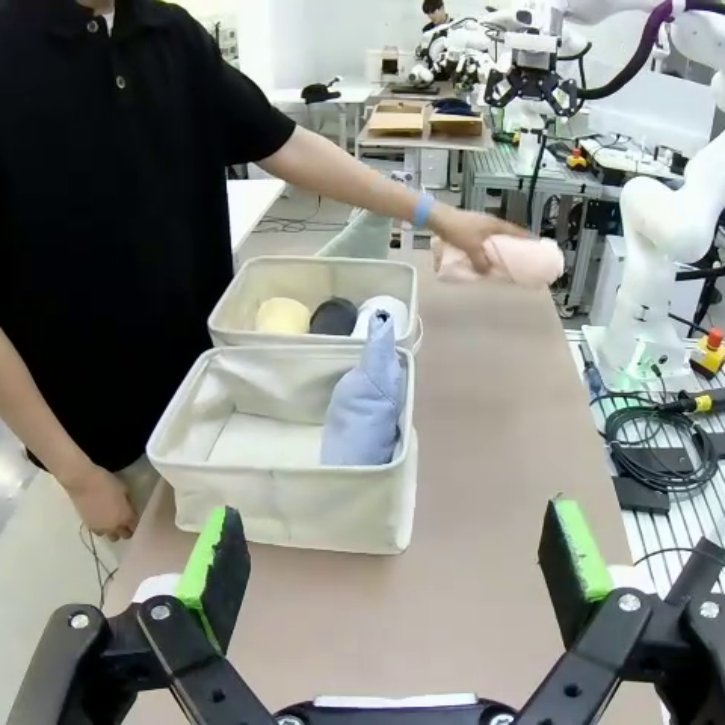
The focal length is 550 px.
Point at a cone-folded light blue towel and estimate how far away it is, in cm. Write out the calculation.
Position in the image: (367, 404)
Edges: (338, 386), (403, 395)
Size in pixels = √((403 - 338)² + (395 - 386)²) = 66 px
Actual size ≈ 7.7 cm
Distance from the camera = focal length × actual size / size in pixels = 550 × 7.7 / 66 = 64.2 cm
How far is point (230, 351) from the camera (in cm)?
70.5
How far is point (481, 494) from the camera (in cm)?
66.3
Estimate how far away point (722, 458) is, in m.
0.891
